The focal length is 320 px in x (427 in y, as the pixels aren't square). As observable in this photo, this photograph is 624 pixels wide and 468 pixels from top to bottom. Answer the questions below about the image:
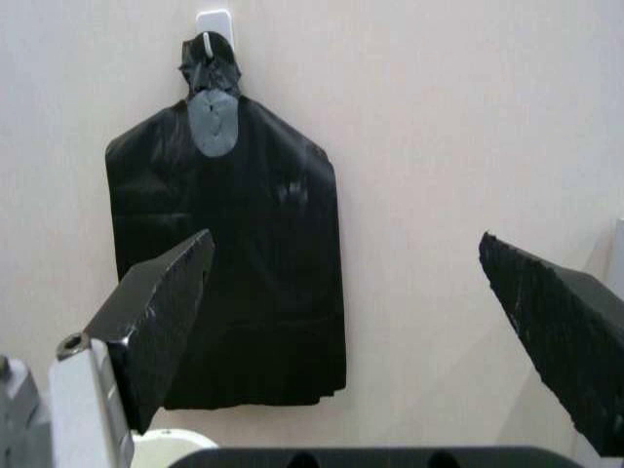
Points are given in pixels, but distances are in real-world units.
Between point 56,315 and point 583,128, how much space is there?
0.874 meters

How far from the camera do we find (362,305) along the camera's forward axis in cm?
51.4

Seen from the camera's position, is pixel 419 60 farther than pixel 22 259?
No

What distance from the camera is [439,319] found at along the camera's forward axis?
1.666 feet

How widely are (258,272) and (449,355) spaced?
329mm

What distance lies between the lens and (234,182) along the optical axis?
0.427 m

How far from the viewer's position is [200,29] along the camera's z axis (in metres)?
0.437

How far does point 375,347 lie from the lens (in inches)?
20.78

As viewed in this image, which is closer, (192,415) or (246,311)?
(246,311)

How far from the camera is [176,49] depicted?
0.453 meters

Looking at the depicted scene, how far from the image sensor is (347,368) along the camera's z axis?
0.540m

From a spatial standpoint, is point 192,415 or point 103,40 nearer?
point 103,40

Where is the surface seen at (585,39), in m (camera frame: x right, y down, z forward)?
(0.358, -0.190, 0.407)

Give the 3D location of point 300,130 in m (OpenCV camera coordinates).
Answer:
(-0.012, -0.115, 0.462)

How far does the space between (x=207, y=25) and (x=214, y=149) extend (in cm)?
13.5

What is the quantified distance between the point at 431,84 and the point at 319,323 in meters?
0.299

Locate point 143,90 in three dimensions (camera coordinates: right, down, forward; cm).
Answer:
(-24.5, -16.2, 46.9)

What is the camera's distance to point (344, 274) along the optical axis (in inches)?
19.86

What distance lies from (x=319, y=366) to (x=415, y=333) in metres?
0.163

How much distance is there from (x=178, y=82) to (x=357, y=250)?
325 mm

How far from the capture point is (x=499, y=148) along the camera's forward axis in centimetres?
44.5
